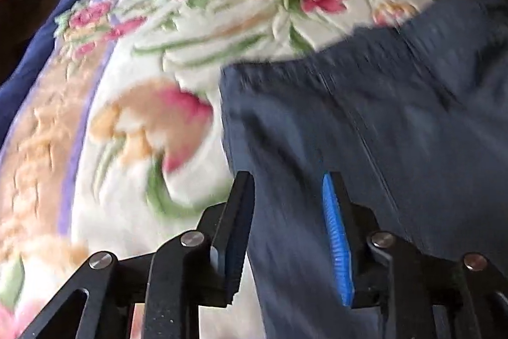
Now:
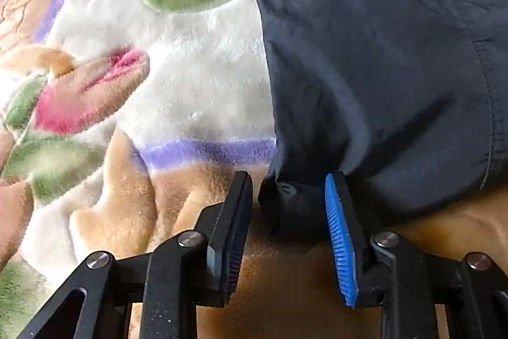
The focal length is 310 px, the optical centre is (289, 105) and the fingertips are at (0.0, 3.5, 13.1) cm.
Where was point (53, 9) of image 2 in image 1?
[67, 199]
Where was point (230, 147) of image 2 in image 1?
out of view
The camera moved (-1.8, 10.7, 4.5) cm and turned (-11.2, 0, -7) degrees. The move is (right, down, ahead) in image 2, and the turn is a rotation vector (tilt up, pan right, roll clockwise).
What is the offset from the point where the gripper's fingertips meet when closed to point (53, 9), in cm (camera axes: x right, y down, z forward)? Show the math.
Same point in image 1: (67, 199)
Lens distortion: too large to triangulate
Estimated depth ≈ 21.6 cm
Right of the camera ≈ -22.0 cm
Down from the camera ≈ -8.9 cm
From the fingertips = (right, down, depth) - fingertips = (-22.0, -8.9, 21.6) - (0.0, 3.5, 13.1) = (-22.0, -12.4, 8.5) cm
Between the fingers? no
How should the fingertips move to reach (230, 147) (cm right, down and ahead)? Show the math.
Same point in image 1: out of view, so can't triangulate
Estimated depth ≈ 13.9 cm
Right of the camera = (x - centre x) * depth / focal length = (230 - 289) * 13.9 / 310 = -2.6 cm
Down from the camera = (y - centre y) * depth / focal length = (147 - 105) * 13.9 / 310 = 1.9 cm
From the fingertips = (right, down, depth) - fingertips = (-2.6, 1.9, 13.9) - (0.0, 3.5, 13.1) = (-2.6, -1.6, 0.8) cm
Between the fingers? maybe
